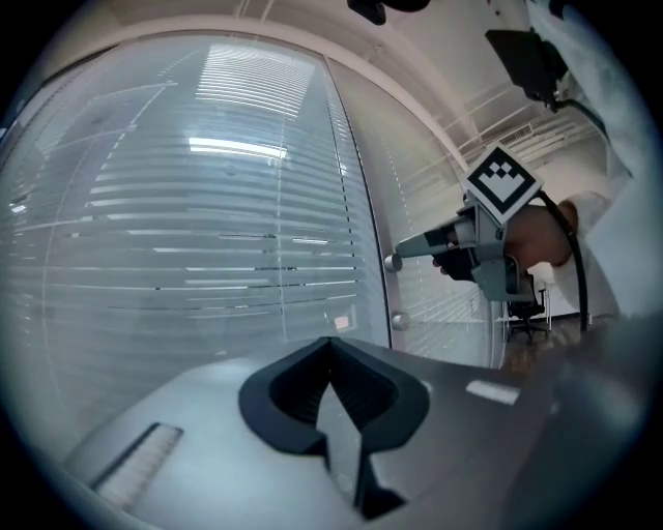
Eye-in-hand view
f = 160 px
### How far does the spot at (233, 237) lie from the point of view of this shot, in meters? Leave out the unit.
0.150

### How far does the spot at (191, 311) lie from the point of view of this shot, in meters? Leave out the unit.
0.116

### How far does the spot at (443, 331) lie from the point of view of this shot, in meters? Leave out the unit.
0.315

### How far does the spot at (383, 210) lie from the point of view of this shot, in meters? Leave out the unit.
0.279

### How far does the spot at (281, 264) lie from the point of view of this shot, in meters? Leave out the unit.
0.170

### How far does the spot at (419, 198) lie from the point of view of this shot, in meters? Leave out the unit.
0.379

